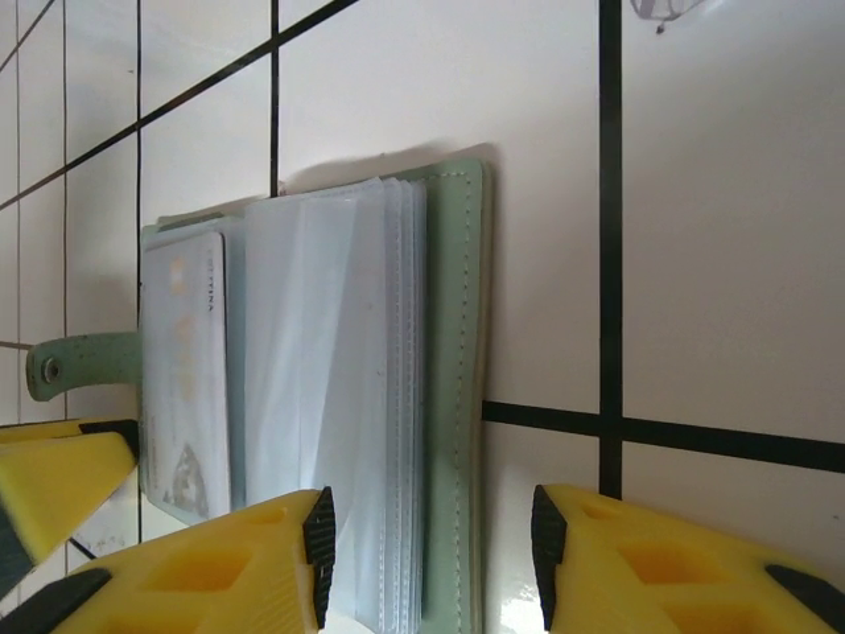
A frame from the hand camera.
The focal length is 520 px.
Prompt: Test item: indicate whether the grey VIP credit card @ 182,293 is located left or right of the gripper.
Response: left

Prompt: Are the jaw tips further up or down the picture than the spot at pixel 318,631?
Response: up

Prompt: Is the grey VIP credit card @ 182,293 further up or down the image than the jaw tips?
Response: up

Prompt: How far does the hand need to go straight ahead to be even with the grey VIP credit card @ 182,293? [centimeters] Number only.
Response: 9.6

